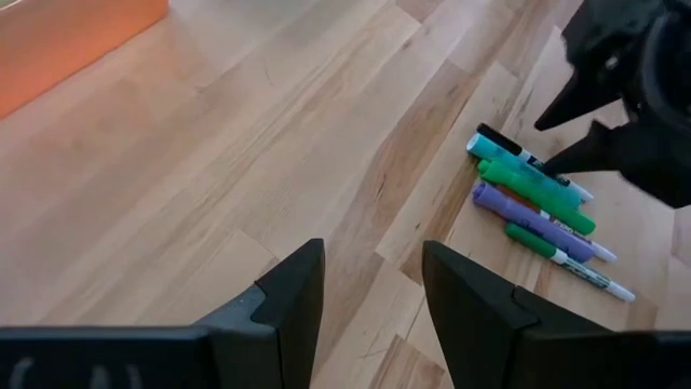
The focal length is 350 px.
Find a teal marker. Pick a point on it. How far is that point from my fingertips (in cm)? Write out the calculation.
Where the fingertips would meet: pixel (380, 259), depth: about 11.0 cm
Teal marker: pixel (481, 147), depth: about 31.7 cm
Forward = object depth - fingertip depth = 31.7 - 11.0 = 20.7 cm
Right of the fingertips: about 11.1 cm
Down from the fingertips: about -6.5 cm
Total distance = sqrt(forward^2 + right^2 + down^2) = sqrt(20.7^2 + 11.1^2 + (-6.5)^2) = 24.4 cm
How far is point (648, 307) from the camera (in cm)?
32.5
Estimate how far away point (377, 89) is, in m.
0.32
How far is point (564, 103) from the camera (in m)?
0.33
